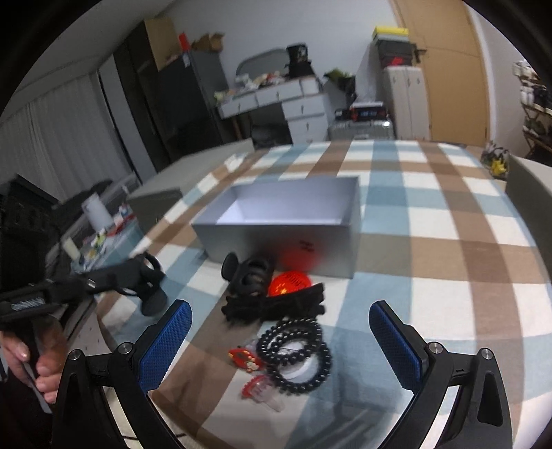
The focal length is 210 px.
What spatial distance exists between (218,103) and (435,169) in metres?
2.019

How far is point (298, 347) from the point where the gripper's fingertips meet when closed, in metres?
0.060

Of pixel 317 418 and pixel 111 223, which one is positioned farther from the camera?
pixel 111 223

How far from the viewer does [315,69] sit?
5.082 feet

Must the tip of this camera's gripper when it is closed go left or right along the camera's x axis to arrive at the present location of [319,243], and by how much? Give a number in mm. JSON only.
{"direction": "right", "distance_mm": 32}

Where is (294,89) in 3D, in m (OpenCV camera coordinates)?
(0.098, -1.187, 1.384)

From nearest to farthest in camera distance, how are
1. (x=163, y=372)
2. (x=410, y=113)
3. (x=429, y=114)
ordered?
(x=163, y=372), (x=410, y=113), (x=429, y=114)

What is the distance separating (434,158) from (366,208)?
27.0cm

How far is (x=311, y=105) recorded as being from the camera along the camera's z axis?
1.455m

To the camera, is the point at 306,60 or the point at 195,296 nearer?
the point at 195,296

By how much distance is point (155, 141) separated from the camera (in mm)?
2181

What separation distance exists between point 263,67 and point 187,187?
76.47 inches

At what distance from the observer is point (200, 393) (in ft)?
0.456

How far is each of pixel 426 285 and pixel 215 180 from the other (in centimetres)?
54.2

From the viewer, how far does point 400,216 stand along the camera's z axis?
0.822ft

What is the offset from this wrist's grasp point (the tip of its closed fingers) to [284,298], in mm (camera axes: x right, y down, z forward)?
(1, 12, 42)

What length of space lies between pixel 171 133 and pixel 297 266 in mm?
2568

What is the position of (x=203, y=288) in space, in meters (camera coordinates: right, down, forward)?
(-0.096, 0.059, 0.243)

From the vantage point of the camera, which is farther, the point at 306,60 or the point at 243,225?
the point at 306,60

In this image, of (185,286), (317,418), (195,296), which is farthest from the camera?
(185,286)

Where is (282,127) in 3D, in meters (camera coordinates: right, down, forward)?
(0.003, -1.116, 1.906)

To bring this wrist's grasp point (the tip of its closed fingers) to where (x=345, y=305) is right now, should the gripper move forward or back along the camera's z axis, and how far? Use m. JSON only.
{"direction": "forward", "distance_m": 0.050}

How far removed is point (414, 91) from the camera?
3.390 ft

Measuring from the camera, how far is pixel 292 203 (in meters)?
0.287

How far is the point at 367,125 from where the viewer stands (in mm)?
1206

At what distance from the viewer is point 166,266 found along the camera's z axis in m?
0.303

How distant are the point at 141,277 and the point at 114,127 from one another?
351.4 centimetres
